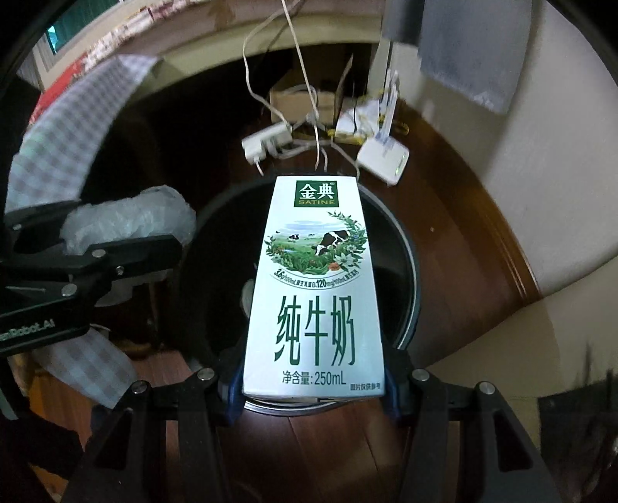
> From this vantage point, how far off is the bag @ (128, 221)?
It's about 8.9 cm away.
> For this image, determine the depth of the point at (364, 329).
That's 8.7 cm.
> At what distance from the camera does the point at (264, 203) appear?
The depth is 27.4 cm.
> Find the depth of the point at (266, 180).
About 24.8 cm.
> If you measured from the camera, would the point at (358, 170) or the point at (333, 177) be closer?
That would be the point at (333, 177).
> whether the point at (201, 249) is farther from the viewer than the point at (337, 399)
yes
